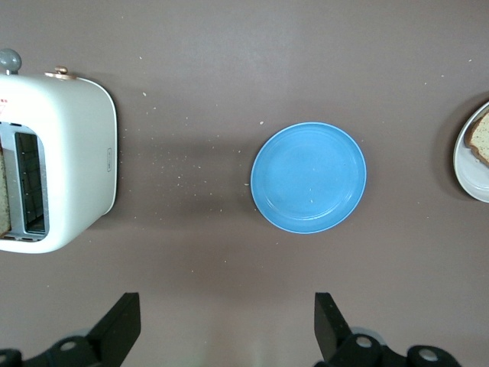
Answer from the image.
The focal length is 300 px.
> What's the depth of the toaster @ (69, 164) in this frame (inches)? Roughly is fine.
about 14 inches
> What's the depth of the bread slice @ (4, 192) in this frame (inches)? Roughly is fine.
about 14 inches
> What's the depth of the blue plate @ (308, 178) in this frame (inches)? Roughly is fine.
about 21 inches
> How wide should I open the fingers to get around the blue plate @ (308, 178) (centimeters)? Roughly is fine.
about 20 centimeters
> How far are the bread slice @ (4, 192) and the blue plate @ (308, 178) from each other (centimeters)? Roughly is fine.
about 44 centimeters
